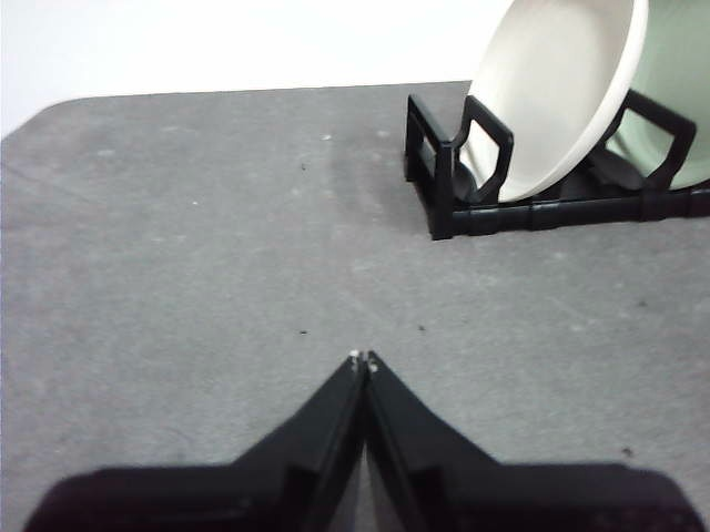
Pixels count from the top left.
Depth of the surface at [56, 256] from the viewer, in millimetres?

393 millimetres

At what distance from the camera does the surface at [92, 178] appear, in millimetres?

506 millimetres

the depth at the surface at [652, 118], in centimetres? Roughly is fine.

42 centimetres

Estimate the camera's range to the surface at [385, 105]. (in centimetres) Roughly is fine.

68 centimetres

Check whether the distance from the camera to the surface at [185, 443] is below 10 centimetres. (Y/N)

N

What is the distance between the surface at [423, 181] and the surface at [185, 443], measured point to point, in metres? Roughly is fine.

0.30 metres

